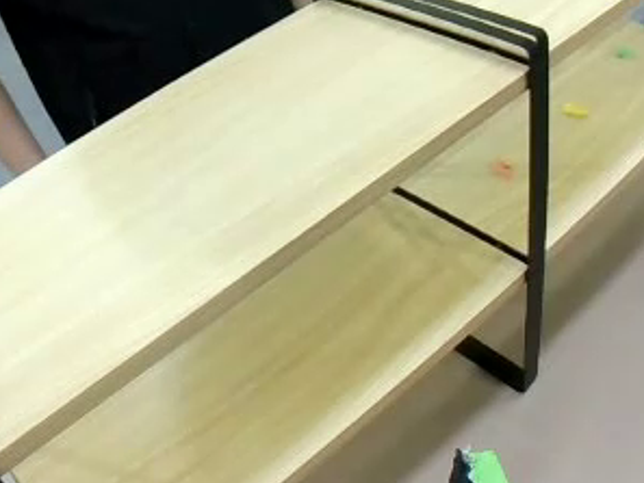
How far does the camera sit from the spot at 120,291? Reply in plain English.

From where the picture was taken, the spot at 120,291 is about 39.0 centimeters away.

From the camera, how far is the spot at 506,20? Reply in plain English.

The image puts the spot at 506,20 at a depth of 49.3 centimeters.

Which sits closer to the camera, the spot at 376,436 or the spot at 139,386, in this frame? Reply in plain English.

Out of the spot at 376,436 and the spot at 139,386, closest to the camera is the spot at 139,386.

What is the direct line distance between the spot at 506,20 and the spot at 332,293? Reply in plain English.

The spot at 506,20 and the spot at 332,293 are 24.9 centimeters apart.

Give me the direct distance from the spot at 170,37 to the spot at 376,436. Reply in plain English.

As the crow flies, the spot at 170,37 to the spot at 376,436 is 44.2 centimeters.

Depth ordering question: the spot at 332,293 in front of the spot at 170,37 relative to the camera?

yes

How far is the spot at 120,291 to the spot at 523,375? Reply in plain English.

The actual distance between the spot at 120,291 and the spot at 523,375 is close to 43.4 centimeters.

